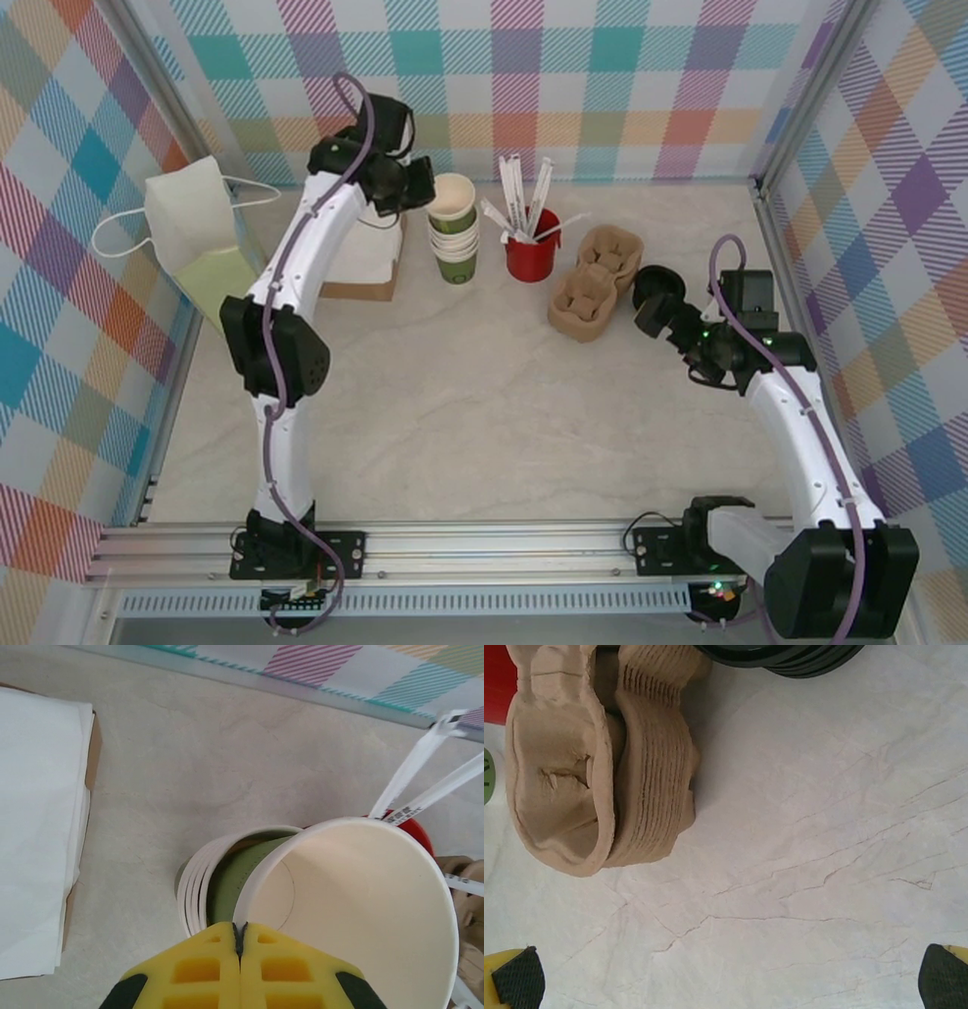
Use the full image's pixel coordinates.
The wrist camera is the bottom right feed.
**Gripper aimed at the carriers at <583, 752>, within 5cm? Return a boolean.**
False

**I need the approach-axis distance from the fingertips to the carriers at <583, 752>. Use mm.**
Close to 182mm.

